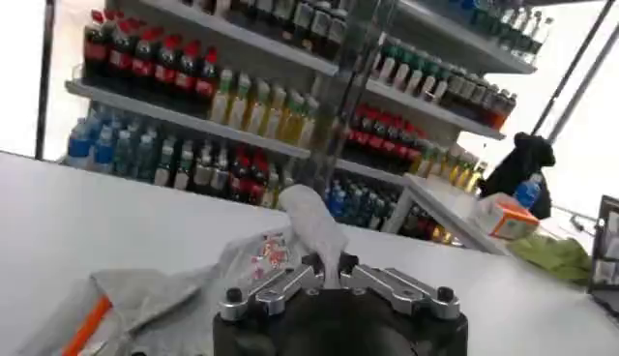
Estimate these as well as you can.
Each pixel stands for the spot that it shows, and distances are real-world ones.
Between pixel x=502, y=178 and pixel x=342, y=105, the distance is 0.8 m.
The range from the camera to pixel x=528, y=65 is 1.6 m.
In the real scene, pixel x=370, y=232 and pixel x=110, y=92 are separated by 1.0 m, point to point.
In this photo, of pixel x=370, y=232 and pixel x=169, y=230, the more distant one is pixel x=370, y=232.
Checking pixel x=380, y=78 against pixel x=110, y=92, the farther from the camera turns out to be pixel x=380, y=78.
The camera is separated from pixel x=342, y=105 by 1.2 m.
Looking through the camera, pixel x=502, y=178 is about 1.4 m away.
